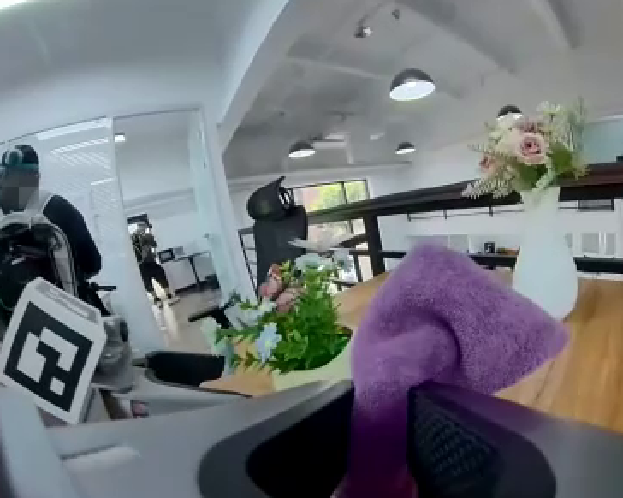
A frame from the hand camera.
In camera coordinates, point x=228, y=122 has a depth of 271.0 centimeters.
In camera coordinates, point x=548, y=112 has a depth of 21.0 centimeters.
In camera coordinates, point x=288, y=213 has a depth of 109.4 centimeters.
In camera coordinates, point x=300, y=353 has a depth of 23.2 centimeters.
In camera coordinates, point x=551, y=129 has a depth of 20.5 centimeters.
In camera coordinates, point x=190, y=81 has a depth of 254.5 centimeters.
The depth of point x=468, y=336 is 8.1 centimeters.
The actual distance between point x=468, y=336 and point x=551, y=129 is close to 31.2 centimeters.
